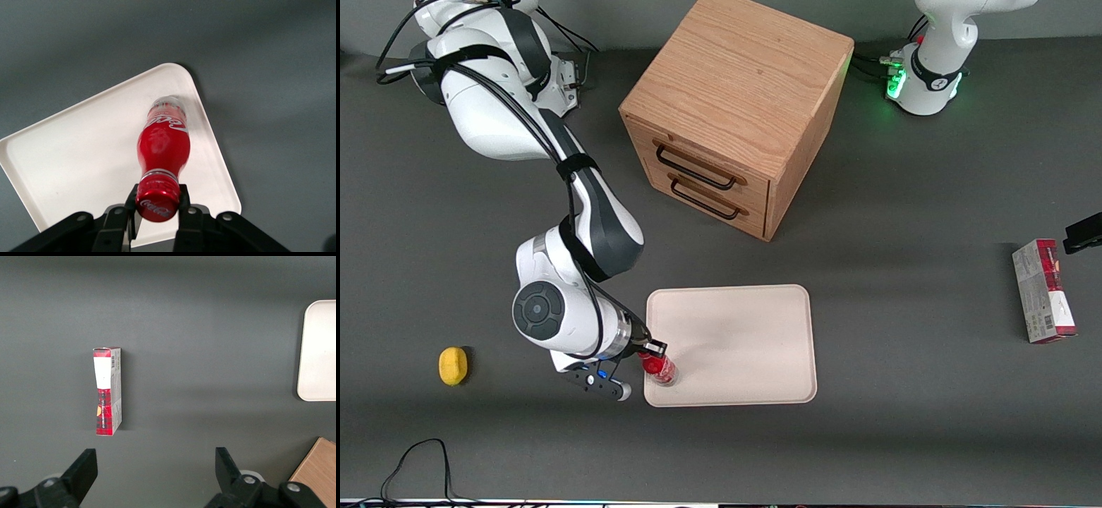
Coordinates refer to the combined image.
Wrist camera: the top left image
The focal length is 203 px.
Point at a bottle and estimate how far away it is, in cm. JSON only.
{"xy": [163, 144], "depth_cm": 16.7}
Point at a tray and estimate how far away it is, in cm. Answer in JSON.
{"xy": [79, 158], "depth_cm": 33.9}
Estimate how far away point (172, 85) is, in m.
0.287
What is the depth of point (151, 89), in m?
0.293
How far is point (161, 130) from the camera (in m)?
0.178
